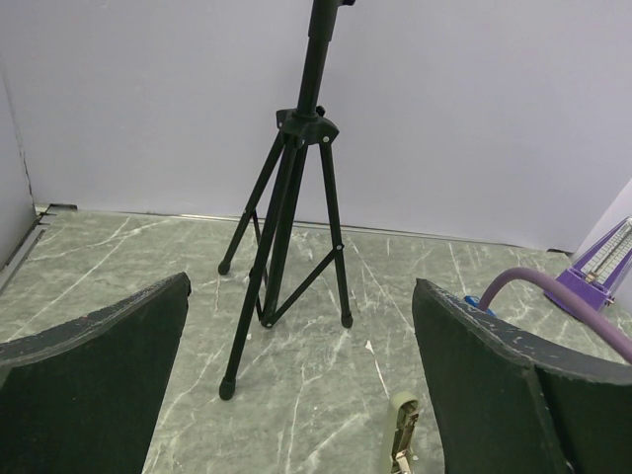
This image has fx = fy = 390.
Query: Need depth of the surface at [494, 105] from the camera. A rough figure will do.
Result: About 28 in from the camera.
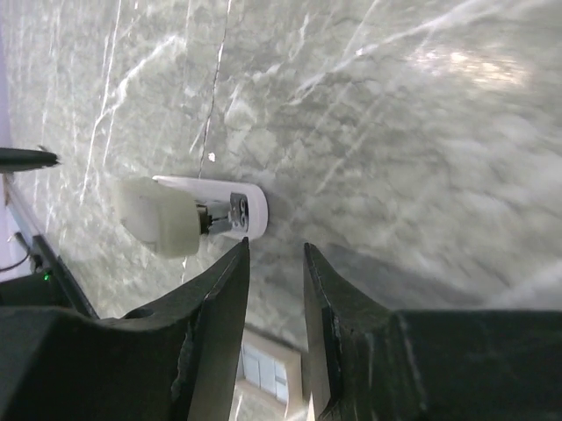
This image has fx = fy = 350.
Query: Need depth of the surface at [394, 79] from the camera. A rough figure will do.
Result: About 5 in from the camera.
